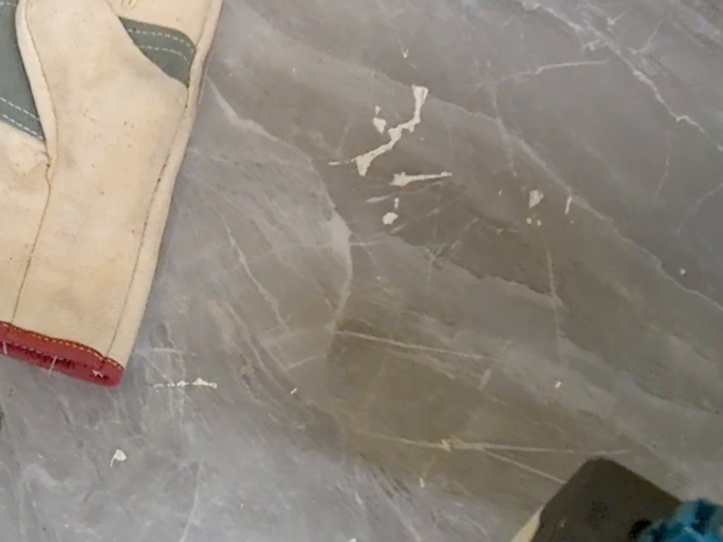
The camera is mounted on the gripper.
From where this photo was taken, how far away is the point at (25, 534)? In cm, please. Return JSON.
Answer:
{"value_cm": 21.9}
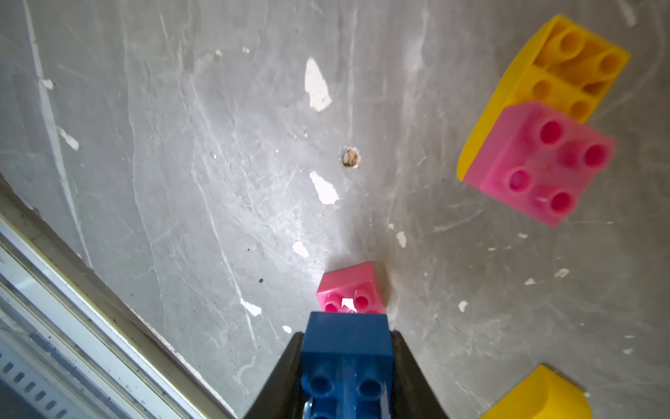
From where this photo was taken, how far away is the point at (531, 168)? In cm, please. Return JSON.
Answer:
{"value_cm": 8.2}
